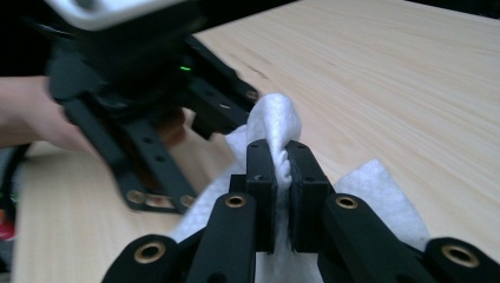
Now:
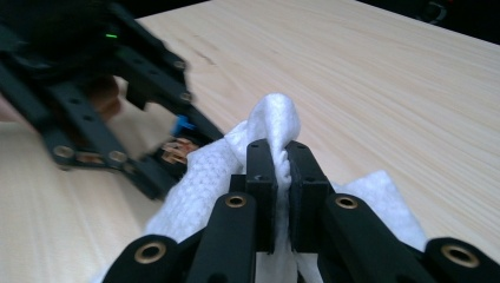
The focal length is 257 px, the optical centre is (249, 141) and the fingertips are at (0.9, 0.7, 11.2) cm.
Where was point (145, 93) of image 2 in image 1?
[213, 125]
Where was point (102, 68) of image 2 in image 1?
[173, 102]
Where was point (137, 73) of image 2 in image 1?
[208, 106]
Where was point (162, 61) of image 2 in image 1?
[233, 92]
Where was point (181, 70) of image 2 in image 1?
[252, 100]
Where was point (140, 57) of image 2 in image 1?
[212, 88]
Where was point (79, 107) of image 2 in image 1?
[152, 147]
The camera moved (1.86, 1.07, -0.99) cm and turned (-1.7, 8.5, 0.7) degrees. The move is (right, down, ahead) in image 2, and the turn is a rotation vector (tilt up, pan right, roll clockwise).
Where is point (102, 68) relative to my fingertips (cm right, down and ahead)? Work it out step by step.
Same point in image 1: (173, 102)
Lens distortion: small
Without the rotation = (173, 102) rotated by (1.7, -8.5, -0.7) degrees = (128, 93)
Shift in x = 128 - 102 = 26 px
Pixels from centre = 128 - 249 = -121 px
Depth = (focal length * move right - pixels from centre * move ahead) / shift = (257 * 1.86 - (-121) * (-0.99)) / 26 = (478.02 - 119.79) / 26 = 358.23 / 26 = 13.8 cm
Right of the camera = (x - centre x) * depth / focal length = (102 - 249) * 13.8 / 257 = -7.9 cm
Down from the camera = (y - centre y) * depth / focal length = (68 - 141) * 13.8 / 257 = -3.9 cm
From the fingertips = (right, down, depth) - fingertips = (-7.9, -3.9, 13.8) - (0.9, 0.7, 11.2) = (-8.8, -4.6, 2.6) cm
Between the fingers? no
